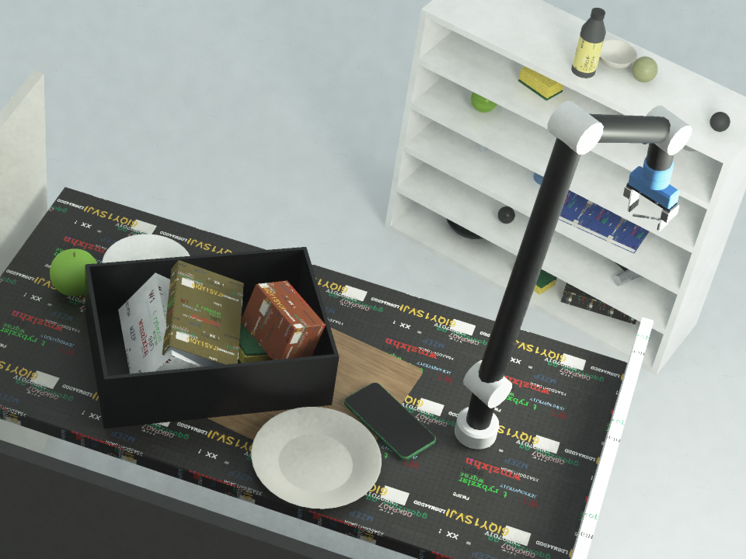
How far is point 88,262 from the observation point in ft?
9.411

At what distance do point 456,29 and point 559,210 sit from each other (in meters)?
1.364

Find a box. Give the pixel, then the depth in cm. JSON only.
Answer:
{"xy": [282, 321], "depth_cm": 272.0}

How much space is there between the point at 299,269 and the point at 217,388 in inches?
12.44

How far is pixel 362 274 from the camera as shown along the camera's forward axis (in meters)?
4.096

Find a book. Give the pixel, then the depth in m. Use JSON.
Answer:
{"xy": [203, 315], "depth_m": 2.735}

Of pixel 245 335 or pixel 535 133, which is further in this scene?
pixel 535 133

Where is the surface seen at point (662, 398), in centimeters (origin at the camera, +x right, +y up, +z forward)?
(68.0, -28.0, 391.8)

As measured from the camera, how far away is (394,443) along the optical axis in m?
2.742

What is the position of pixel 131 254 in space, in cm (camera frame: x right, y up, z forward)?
(-43.2, 4.5, 298.7)

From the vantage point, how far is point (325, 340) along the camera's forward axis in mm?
2774

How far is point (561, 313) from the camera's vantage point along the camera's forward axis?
405.9 cm

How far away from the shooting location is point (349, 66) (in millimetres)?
4685

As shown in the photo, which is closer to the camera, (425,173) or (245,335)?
(245,335)

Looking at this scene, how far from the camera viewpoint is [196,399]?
270.5 cm

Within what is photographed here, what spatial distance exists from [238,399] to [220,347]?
9.1cm

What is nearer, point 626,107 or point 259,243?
point 626,107

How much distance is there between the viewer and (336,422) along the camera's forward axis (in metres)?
2.752

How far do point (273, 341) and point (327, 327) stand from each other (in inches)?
3.66
